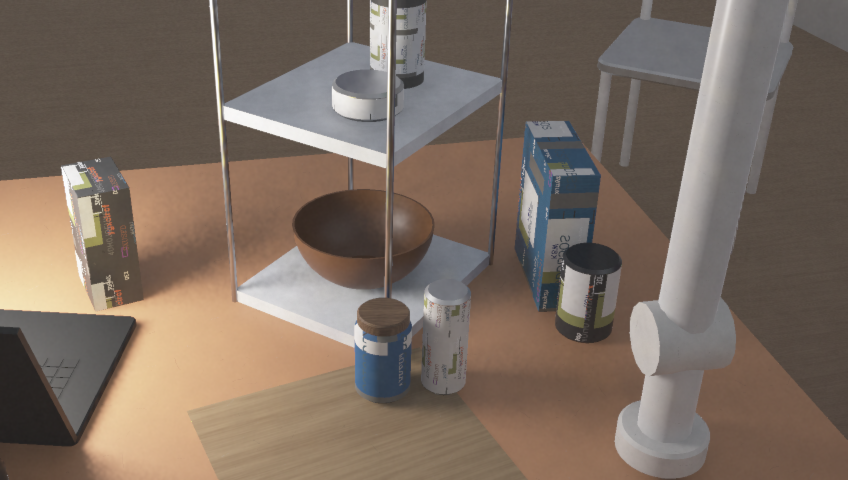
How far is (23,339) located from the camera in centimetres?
97.3

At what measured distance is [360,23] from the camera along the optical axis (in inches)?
166.05

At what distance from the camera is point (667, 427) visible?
1.103m

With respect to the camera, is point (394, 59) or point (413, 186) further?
point (413, 186)

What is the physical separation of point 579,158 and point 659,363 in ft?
1.197

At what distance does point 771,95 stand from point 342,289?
1532mm

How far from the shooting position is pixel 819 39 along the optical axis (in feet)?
13.849

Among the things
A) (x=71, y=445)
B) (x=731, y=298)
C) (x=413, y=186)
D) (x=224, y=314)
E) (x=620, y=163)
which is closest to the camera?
(x=71, y=445)

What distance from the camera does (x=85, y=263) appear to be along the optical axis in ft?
4.371

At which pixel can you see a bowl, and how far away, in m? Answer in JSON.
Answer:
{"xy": [361, 236], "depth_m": 1.467}

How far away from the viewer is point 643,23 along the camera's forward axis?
290.0 centimetres

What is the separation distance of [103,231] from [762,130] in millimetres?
2139

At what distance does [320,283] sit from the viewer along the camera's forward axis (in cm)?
139.4

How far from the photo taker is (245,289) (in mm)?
1376

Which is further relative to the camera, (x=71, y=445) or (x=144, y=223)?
(x=144, y=223)

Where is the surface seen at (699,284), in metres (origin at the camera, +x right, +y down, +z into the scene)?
(0.267, 0.043, 1.008)

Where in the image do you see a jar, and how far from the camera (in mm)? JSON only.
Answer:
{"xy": [383, 350], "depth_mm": 1163}

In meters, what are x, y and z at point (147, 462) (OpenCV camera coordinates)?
(-0.296, 0.238, 1.114)

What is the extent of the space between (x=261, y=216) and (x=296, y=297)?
25.7cm
